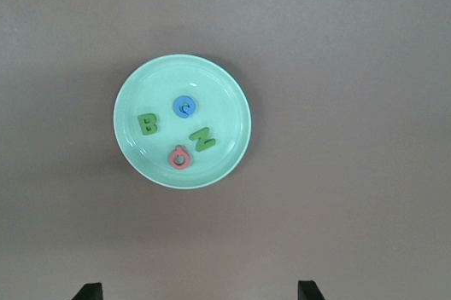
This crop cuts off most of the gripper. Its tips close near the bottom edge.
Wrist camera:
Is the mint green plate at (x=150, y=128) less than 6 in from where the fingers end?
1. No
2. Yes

1. No

